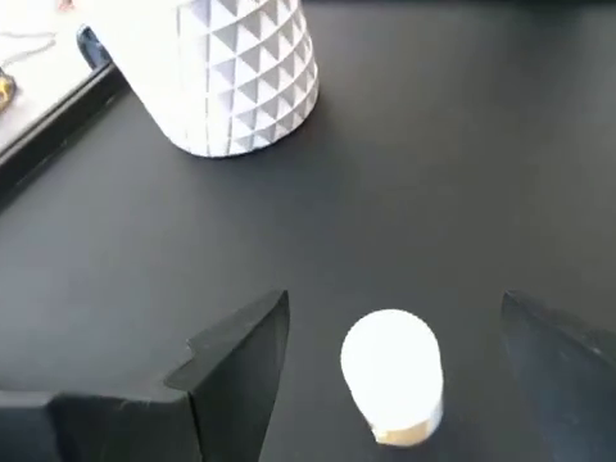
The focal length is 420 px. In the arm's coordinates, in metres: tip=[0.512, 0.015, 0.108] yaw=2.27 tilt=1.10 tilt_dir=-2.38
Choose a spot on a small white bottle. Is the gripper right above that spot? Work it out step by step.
Small white bottle: at (390, 372)
Going straight down, the gripper lands at: (402, 355)
Error right in the image ≈ -0.004 m
Error up in the image ≈ -0.005 m
Image right, in the arm's axes = (cos(yaw), sin(yaw)) = (cos(2.27), sin(2.27)) = (-0.644, 0.765)
Image up, in the arm's axes = (-sin(yaw), cos(yaw)) = (-0.765, -0.644)
Move = error right × image right + error up × image up = -0.004 × (-0.644, 0.765) + (-0.005) × (-0.765, -0.644) = (0.006, 0.000) m
Goal = tip + move = (0.512, 0.015) + (0.006, 0.000) = (0.518, 0.015) m
Distance to move = √(0.006² + 0.000²) = 0.006 m
Lined up (within 0.02 m)? 0.006 < 0.02, so yes
